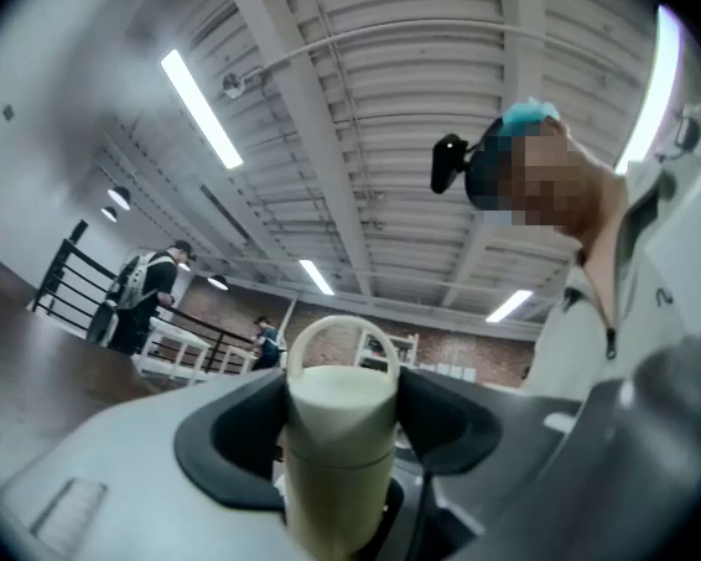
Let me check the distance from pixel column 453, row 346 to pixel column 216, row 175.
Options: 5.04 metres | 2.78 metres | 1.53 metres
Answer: 5.04 metres
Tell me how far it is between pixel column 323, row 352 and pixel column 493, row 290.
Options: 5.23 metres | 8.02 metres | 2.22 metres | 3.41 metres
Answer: 3.41 metres
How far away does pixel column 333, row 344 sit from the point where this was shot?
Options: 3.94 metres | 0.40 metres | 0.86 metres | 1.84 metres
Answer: 3.94 metres
